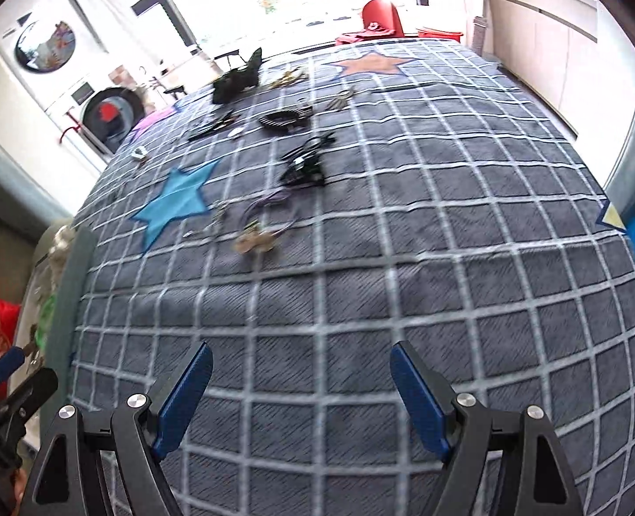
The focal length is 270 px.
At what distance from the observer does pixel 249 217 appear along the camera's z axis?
208mm

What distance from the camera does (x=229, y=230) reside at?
0.676ft

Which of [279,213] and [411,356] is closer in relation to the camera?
[411,356]

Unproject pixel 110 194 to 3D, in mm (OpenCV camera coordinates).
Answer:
(-333, -110, 336)

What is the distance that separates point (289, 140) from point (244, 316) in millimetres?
180

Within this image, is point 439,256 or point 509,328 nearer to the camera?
point 509,328

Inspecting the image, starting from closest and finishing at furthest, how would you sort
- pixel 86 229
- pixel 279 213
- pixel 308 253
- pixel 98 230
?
pixel 308 253 → pixel 279 213 → pixel 86 229 → pixel 98 230

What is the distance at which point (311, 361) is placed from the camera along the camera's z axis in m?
0.139

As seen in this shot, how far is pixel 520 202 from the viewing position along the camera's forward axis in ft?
0.510

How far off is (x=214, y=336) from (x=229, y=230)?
86 mm

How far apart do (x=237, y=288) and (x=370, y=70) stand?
0.343 metres

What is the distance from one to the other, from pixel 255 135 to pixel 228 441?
289 mm

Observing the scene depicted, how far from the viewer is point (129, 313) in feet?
0.630

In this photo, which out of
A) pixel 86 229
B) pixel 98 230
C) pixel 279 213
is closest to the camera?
pixel 279 213

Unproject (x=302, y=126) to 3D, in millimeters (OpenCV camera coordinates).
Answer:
(-13, -138, 260)

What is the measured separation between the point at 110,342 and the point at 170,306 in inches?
3.32

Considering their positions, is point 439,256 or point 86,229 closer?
point 439,256

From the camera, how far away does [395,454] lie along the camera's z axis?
103 mm

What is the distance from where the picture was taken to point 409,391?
0.087 metres

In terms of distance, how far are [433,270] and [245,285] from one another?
0.390 feet

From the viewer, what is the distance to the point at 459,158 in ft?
0.617

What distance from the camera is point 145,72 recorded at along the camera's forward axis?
1327mm

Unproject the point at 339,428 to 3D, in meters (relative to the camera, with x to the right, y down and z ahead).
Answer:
(0.012, 0.086, 0.117)
